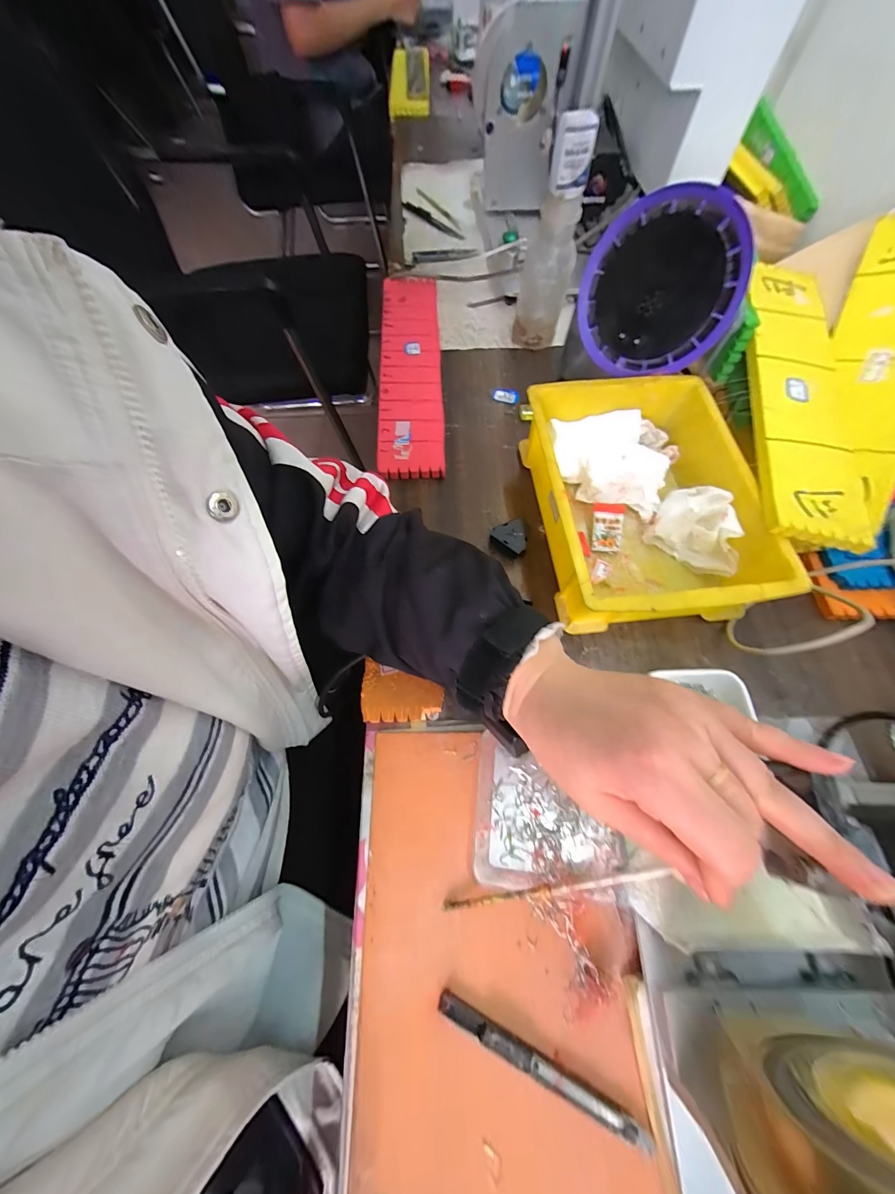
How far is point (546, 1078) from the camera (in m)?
0.227
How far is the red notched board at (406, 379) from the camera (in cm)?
48.6
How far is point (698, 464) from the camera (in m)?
0.330
